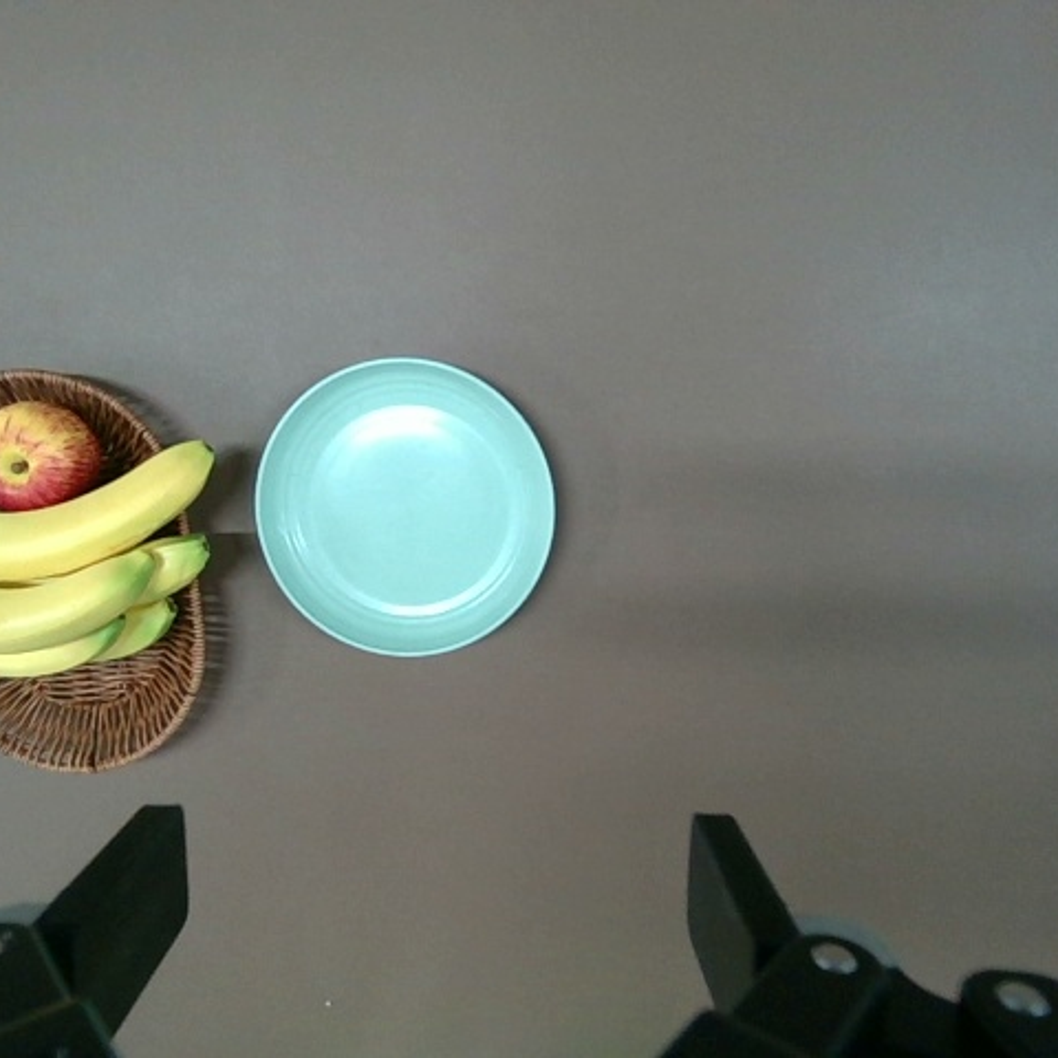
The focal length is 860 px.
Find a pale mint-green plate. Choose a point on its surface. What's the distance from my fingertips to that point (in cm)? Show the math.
Where the fingertips would meet: pixel (440, 861), depth ~ 16.4 cm
Pale mint-green plate: pixel (406, 497), depth ~ 58.0 cm
Ahead = object depth - fingertip depth = 58.0 - 16.4 = 41.6 cm
Right of the fingertips ~ -4.9 cm
Down from the fingertips ~ -9.0 cm
Total distance = sqrt(ahead**2 + right**2 + down**2) = sqrt(41.6**2 + (-4.9)**2 + (-9.0)**2) = 42.8 cm
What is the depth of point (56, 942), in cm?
11.2
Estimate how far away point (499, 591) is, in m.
0.578
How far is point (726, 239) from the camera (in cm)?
54.5
